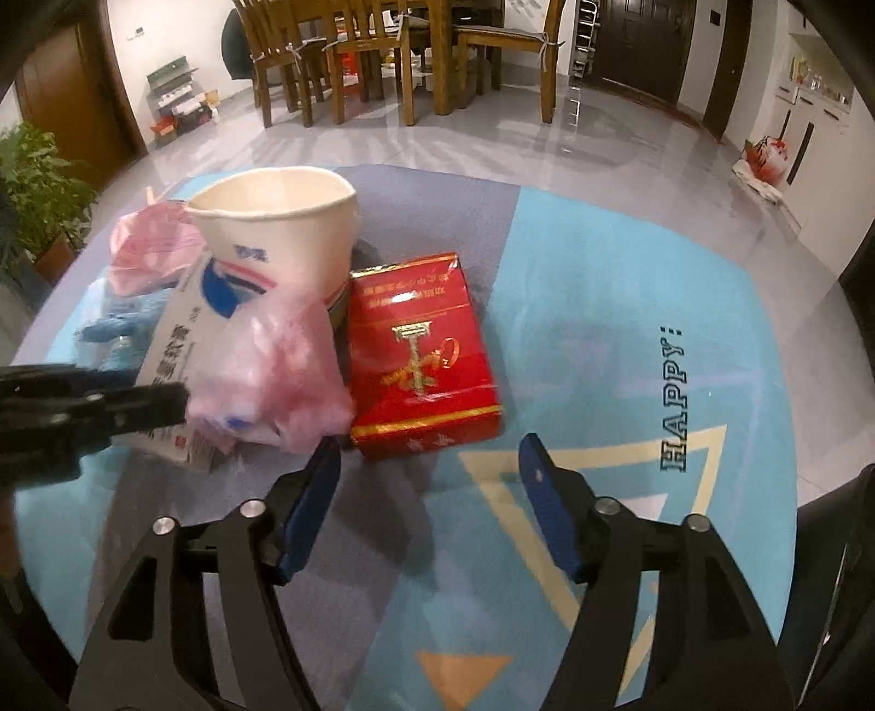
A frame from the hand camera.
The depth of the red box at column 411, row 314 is 14.3 cm.
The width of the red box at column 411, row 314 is 5.3 cm.
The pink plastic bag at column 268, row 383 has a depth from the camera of 10.2 cm.
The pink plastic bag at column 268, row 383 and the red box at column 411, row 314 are 6.7 cm apart.
